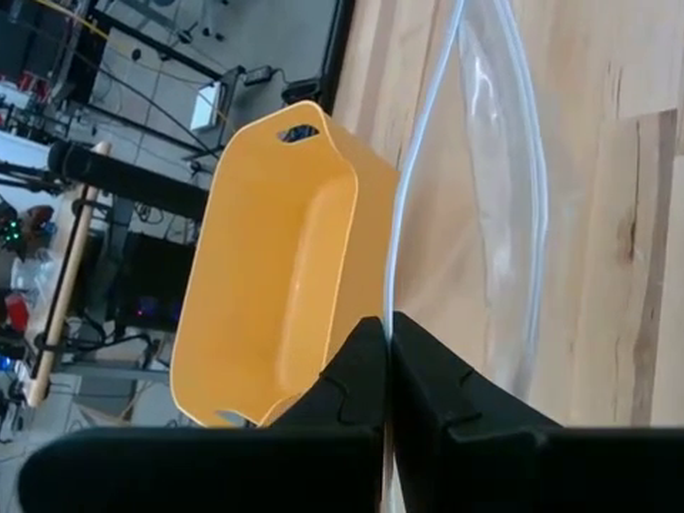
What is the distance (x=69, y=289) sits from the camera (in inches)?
84.45

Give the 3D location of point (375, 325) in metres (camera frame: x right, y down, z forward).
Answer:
(0.007, 0.015, 0.099)

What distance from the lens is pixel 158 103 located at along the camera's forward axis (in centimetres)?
302.2

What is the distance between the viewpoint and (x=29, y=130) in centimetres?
358.4

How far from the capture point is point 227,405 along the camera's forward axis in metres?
0.44

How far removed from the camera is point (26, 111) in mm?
3609

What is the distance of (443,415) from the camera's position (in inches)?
2.45

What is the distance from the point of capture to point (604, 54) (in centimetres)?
32.1

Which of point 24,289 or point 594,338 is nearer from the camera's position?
point 594,338

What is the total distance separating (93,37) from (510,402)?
2.85 m

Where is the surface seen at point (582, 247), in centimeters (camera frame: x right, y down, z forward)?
(15.6, -0.6, 30.0)

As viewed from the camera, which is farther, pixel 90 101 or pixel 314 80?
pixel 90 101

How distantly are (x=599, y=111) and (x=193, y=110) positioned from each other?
316.1 cm

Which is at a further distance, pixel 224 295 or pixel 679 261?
pixel 224 295

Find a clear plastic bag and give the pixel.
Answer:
[499, 170]

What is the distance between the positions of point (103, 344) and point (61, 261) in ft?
2.04

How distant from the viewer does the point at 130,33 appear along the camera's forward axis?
103.63 inches

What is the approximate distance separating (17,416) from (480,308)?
5.53 meters
